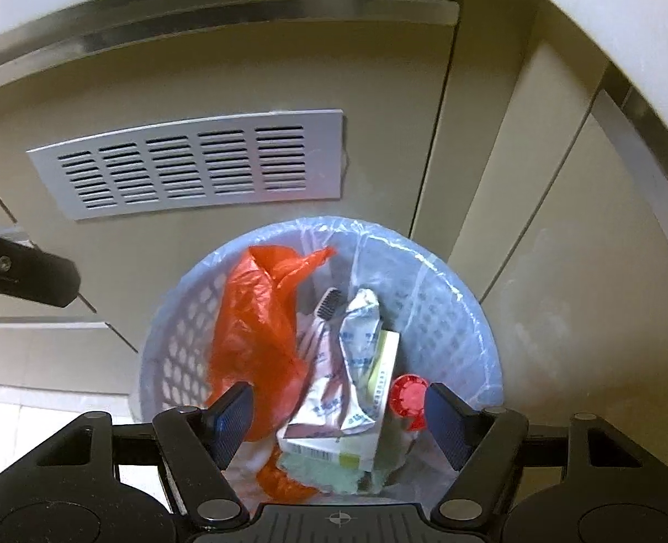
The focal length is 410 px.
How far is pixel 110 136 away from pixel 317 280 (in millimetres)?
196

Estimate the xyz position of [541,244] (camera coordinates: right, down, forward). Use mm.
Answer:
(112, -16, 205)

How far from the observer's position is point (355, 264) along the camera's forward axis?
32.7 cm

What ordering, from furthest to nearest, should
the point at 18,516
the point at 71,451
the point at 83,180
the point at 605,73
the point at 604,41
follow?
1. the point at 83,180
2. the point at 605,73
3. the point at 604,41
4. the point at 71,451
5. the point at 18,516

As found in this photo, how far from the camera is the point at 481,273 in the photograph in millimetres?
295

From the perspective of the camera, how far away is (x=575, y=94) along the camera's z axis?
0.513 feet

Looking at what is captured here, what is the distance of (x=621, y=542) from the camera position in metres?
0.04

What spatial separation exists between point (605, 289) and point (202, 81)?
0.23 m

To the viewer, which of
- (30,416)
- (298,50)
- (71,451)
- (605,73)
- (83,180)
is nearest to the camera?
(71,451)

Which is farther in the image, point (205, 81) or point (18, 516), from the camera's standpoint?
point (205, 81)

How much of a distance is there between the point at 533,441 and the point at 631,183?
0.11m

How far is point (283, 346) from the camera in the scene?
0.938 ft

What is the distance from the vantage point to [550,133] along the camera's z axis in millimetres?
186

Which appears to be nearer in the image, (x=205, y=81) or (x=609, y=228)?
(x=609, y=228)

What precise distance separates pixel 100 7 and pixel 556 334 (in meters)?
0.29

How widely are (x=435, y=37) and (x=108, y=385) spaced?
2.357 ft

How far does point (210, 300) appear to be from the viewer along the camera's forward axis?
0.987 ft

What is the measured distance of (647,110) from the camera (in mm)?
109

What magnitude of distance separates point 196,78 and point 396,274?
0.656 feet

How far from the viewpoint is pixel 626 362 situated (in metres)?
0.13

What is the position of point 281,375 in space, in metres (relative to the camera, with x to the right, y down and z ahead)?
(-0.037, 0.072, 0.283)

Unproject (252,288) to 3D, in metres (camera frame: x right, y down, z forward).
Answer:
(-0.057, 0.012, 0.289)
